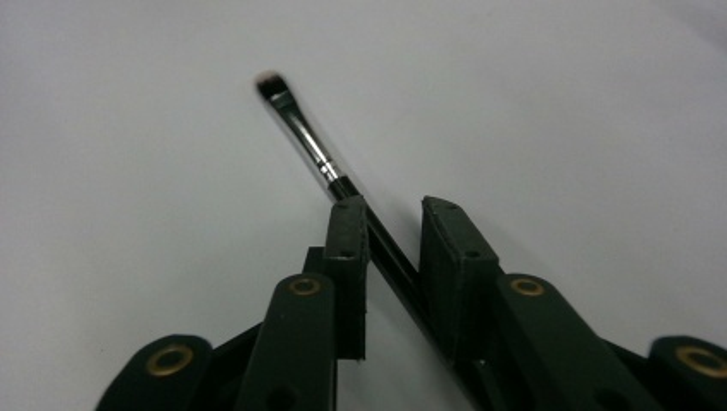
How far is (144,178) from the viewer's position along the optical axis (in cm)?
12.2

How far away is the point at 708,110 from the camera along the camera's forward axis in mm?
129

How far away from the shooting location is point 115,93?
0.14 m

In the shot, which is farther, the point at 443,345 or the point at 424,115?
the point at 424,115

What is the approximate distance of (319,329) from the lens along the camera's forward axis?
0.190ft

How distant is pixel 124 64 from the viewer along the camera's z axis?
0.14 m

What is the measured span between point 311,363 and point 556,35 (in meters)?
0.15

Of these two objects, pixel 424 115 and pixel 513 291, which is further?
pixel 424 115

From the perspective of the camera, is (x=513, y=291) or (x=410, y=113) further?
(x=410, y=113)

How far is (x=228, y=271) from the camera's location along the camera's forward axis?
110 mm

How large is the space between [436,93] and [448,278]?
3.16 inches

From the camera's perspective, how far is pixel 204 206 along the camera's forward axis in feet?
0.39

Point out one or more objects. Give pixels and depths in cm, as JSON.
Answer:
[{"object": "handle", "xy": [378, 238], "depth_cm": 9.8}]

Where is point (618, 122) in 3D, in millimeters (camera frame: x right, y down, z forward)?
(88, -29, 128)

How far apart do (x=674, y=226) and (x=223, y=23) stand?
0.17 meters

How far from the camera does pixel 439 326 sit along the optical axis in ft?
0.27

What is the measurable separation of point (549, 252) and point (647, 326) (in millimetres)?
32

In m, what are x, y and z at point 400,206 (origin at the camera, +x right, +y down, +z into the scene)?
(0.012, 0.000, 0.117)
